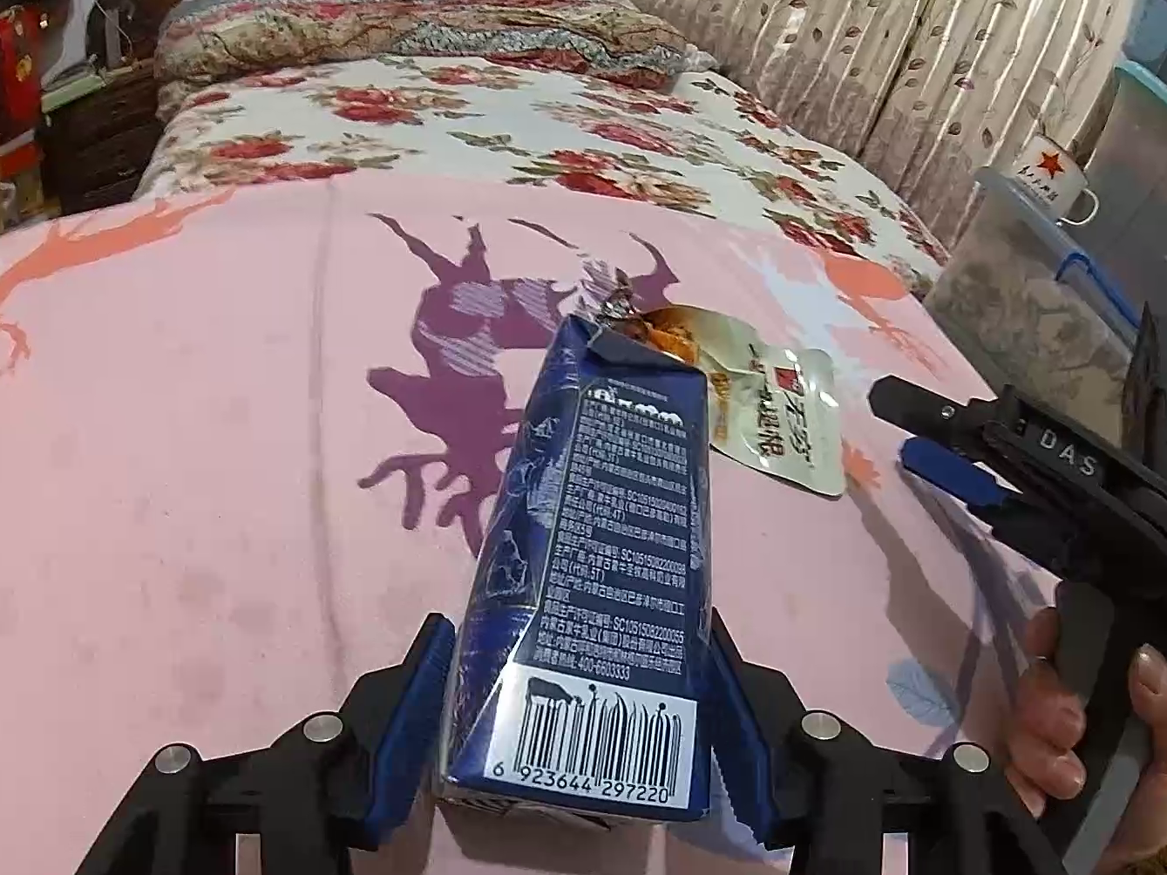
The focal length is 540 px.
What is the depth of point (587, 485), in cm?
10.7
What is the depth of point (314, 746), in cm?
6.7
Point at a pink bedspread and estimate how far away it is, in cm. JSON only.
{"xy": [187, 487], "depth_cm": 13.2}
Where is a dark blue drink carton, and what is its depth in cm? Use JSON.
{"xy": [575, 688], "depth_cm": 8.3}
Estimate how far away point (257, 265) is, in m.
0.204
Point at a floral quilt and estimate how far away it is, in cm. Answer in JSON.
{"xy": [701, 149], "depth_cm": 79.5}
